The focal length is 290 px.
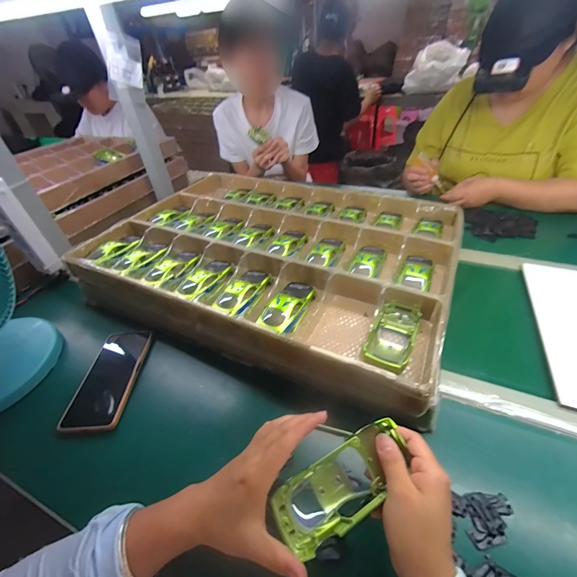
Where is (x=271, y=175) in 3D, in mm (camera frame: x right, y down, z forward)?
(-67, -458, 1161)

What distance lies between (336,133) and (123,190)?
1.486 m

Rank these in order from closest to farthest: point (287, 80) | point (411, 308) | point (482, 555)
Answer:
1. point (482, 555)
2. point (411, 308)
3. point (287, 80)

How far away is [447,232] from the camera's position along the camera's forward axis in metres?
0.598

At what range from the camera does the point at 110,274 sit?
0.491m

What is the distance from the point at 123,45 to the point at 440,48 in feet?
6.170

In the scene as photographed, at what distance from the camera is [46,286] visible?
63.3cm

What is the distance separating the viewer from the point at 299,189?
2.457 feet

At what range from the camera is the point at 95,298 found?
0.563 m

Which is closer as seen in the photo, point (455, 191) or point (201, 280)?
point (201, 280)

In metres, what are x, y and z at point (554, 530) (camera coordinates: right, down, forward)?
(0.265, 0.241, 0.289)

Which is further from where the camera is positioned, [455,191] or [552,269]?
[455,191]

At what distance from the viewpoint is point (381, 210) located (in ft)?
2.109

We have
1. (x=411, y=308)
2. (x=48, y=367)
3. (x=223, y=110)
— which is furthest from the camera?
(x=223, y=110)

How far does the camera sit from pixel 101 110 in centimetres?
127.3

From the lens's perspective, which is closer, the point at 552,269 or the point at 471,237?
the point at 552,269

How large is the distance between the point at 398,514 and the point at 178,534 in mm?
185

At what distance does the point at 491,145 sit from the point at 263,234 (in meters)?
0.703

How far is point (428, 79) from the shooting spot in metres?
1.655

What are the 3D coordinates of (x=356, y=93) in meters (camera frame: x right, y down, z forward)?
(0.394, -1.124, 1.638)

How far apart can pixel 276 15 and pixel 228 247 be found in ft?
5.097

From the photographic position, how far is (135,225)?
64.1 centimetres

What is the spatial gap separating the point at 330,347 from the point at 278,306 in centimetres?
9.6
